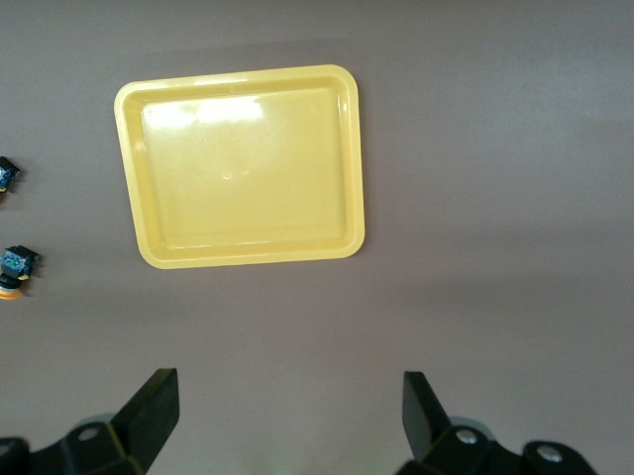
Operator: Ignore everything else; how wide is the yellow tray in mm? Number only.
Robot: 337
Operator: How far off is the yellow tray from whoever took this picture in mm? Number only.
Robot: 565
